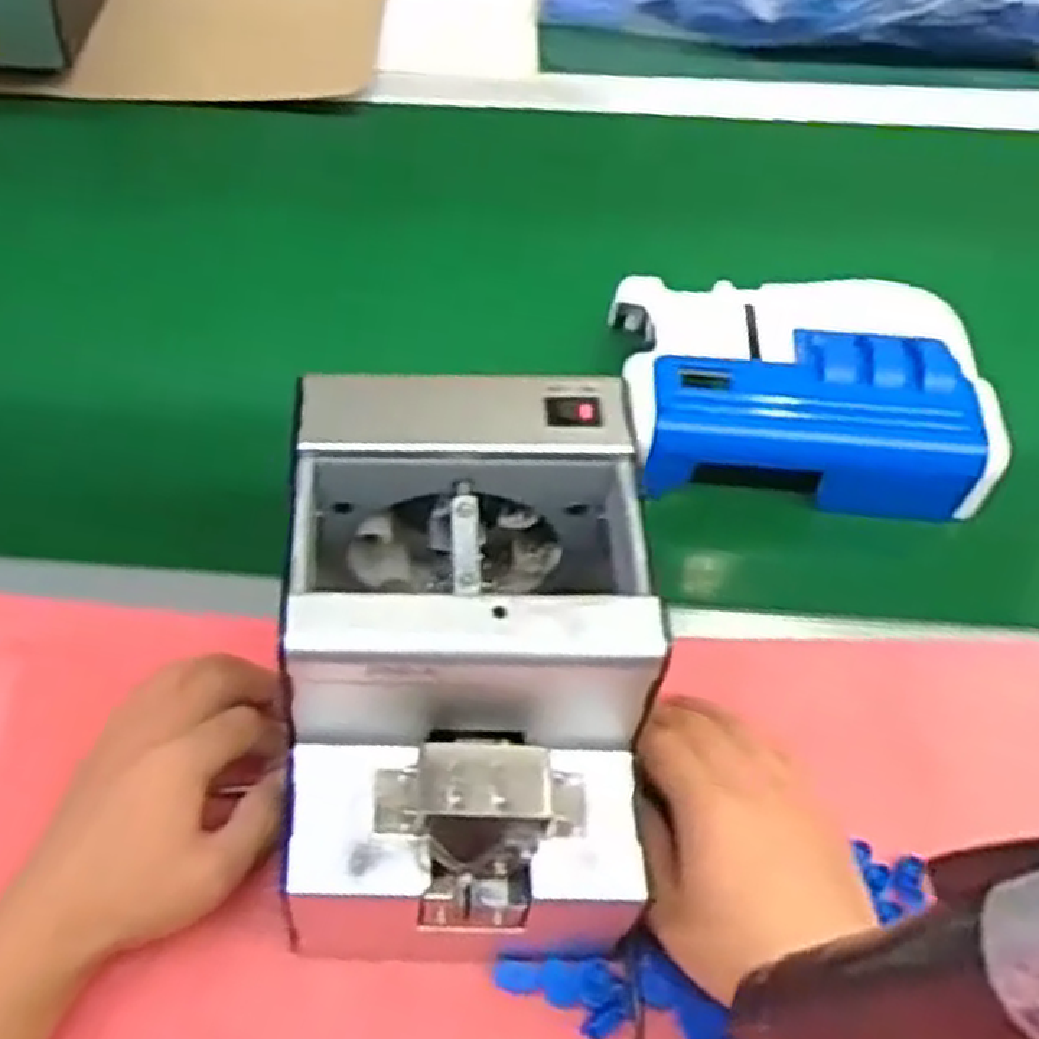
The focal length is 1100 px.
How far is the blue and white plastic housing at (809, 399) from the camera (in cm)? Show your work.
Endpoints: (626, 396), (999, 401)
Physical size ≈ 19.5 cm
Apparent size = √((999 - 626)² + (401 - 396)²) = 373 px
Depth = focal length × physical size / apparent size = 1100 × 19.5 / 373 = 57.5 cm
